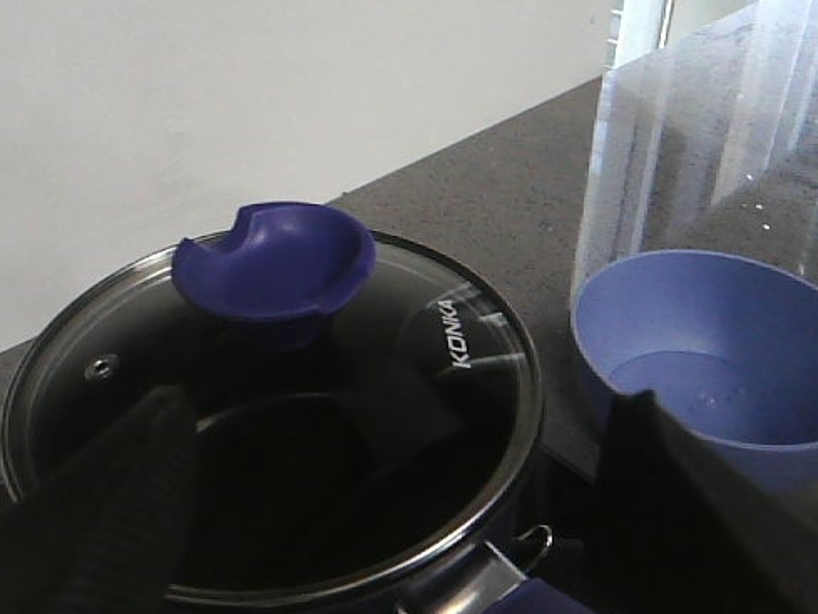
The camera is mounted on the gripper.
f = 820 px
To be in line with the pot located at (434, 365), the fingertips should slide 1.1 cm right.
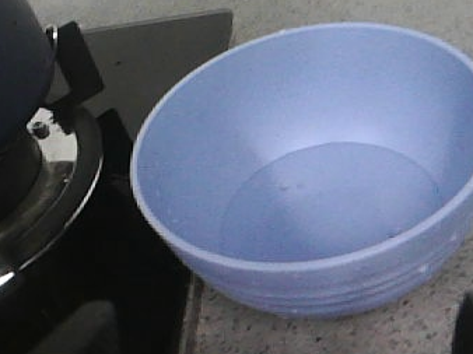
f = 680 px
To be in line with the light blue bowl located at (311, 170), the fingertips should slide 1.3 cm right.
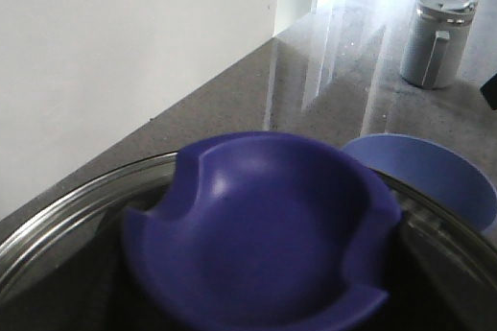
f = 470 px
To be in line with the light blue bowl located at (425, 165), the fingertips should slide 17.5 cm right.
